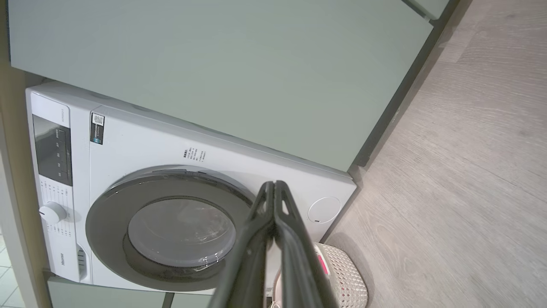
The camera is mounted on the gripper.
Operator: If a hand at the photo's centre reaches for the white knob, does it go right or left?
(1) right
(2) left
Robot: (2)
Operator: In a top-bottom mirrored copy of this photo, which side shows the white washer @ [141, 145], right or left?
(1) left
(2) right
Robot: (1)
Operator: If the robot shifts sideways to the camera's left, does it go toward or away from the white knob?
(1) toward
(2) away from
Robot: (1)
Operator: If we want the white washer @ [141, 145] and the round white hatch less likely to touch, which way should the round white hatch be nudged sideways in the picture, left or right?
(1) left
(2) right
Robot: (2)
